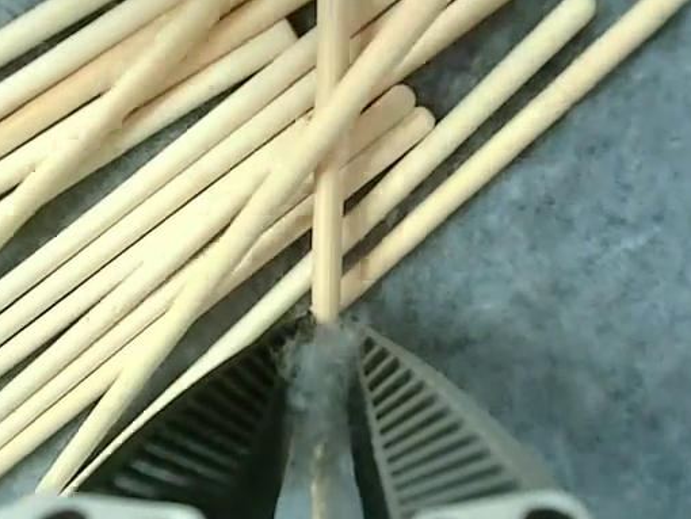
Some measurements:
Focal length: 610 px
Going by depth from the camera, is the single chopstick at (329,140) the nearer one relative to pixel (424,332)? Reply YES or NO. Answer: YES.
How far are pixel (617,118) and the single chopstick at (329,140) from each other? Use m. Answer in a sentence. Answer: The vector from pixel (617,118) to the single chopstick at (329,140) has a length of 0.053 m.
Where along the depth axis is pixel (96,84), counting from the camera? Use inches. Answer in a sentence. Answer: In this image, the depth of pixel (96,84) is roughly 4.7 in.
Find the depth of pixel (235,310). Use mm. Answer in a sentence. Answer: In this image, the depth of pixel (235,310) is roughly 138 mm.
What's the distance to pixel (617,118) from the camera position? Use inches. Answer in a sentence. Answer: Looking through the camera, pixel (617,118) is about 4.4 in away.
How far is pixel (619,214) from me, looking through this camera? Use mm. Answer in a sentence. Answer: The camera sees pixel (619,214) at a depth of 117 mm.
